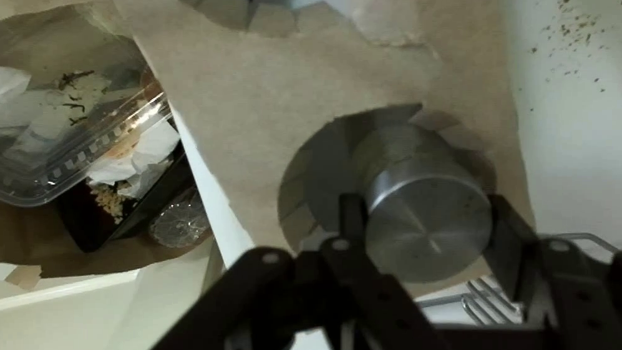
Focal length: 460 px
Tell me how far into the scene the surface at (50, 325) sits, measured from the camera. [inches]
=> Approximately 30.1 inches.
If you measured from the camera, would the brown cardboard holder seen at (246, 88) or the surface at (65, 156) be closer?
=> That would be the brown cardboard holder seen at (246, 88).
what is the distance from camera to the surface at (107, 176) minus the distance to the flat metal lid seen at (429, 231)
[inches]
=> It's 12.8 inches deeper.
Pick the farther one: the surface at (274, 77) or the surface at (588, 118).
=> Looks like the surface at (588, 118).
